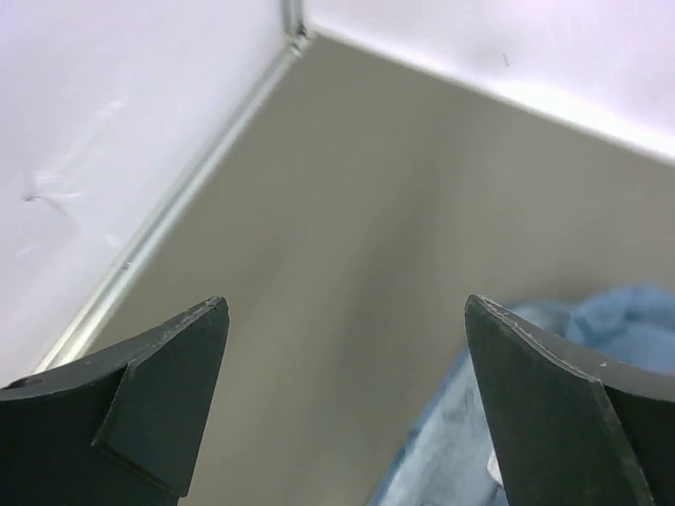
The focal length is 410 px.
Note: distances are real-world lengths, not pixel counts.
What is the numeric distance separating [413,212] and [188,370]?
0.446 m

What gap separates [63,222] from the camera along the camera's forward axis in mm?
437

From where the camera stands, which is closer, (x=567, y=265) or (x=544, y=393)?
(x=544, y=393)

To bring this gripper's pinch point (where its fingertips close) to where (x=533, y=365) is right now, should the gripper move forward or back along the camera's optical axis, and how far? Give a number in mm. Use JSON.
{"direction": "back", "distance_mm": 56}

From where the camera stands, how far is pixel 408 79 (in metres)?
0.633

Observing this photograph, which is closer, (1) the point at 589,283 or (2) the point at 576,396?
(2) the point at 576,396

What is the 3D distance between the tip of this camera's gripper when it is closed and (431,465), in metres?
0.309

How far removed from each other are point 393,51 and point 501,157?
0.250 metres

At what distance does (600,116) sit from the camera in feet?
1.927

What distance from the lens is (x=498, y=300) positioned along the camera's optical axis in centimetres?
47.9

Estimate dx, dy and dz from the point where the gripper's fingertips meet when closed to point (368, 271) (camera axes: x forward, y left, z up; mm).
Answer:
(344, -33, 0)

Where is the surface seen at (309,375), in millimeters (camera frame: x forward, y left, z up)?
(444, 33, -131)

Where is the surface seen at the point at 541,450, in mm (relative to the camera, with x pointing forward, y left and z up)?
(90, -45, -43)

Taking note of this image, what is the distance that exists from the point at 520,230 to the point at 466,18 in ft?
1.006

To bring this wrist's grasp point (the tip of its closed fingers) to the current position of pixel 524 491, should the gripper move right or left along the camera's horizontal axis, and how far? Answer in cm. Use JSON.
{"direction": "right", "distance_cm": 4.4}

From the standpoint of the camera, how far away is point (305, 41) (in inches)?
26.30

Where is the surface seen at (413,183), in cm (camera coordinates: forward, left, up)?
(54.8, -9.9, 9.6)

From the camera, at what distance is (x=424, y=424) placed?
16.22 inches

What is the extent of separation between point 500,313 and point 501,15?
1.851 ft

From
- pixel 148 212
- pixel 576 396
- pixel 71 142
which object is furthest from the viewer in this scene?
pixel 148 212

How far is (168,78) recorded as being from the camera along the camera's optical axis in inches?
19.04

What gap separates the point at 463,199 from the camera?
21.18 inches

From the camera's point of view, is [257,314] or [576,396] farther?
[257,314]

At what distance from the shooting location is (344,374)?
1.456ft

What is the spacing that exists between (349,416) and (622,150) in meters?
0.533

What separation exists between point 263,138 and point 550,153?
40.7cm

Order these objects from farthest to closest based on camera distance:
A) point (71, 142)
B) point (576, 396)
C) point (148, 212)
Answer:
point (148, 212) → point (71, 142) → point (576, 396)
